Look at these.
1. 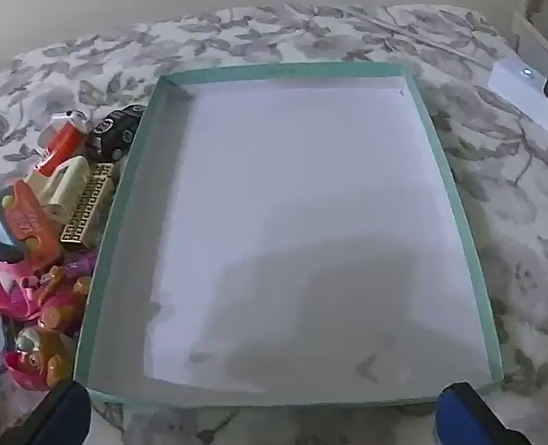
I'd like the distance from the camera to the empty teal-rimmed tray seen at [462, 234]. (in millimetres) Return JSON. {"answer_mm": 250}
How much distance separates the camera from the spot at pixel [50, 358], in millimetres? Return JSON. {"answer_mm": 215}
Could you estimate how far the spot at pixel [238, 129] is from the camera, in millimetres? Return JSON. {"answer_mm": 354}
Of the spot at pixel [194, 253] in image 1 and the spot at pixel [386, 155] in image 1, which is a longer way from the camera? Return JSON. {"answer": "spot at pixel [386, 155] in image 1"}
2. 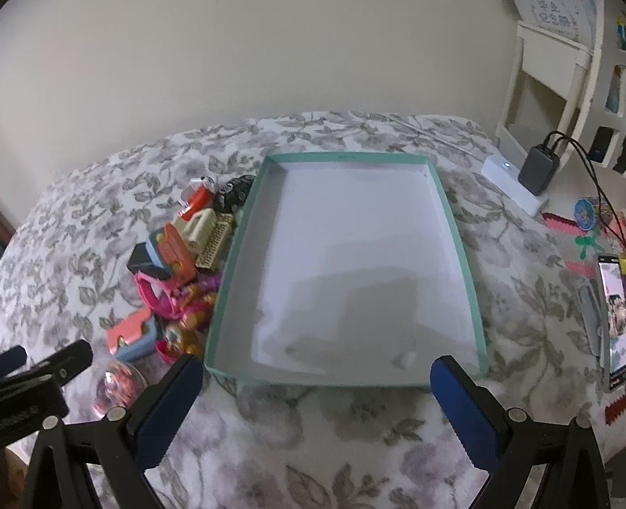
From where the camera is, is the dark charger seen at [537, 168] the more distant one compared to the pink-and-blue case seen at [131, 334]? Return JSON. {"answer": true}
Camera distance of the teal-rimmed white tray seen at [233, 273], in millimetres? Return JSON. {"answer_mm": 267}
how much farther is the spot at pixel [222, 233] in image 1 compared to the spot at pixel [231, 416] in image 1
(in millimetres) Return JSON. {"answer_mm": 76}
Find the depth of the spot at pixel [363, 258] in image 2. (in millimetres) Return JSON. {"answer_mm": 283}
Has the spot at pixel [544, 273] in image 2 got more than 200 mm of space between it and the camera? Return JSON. {"answer": true}
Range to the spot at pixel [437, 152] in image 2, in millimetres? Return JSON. {"answer_mm": 404}
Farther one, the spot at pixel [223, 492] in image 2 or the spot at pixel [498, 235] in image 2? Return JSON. {"answer": "spot at pixel [498, 235] in image 2"}
